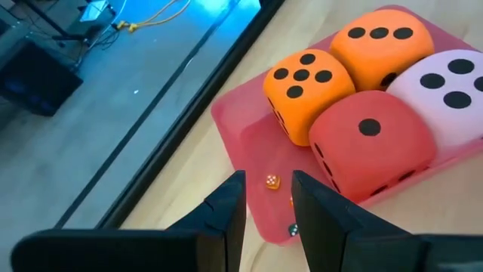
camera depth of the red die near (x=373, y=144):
0.204 metres
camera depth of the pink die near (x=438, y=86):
0.210 metres
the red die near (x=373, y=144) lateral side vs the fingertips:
right
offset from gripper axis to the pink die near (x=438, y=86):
right: 0.159 metres, up: 0.026 metres
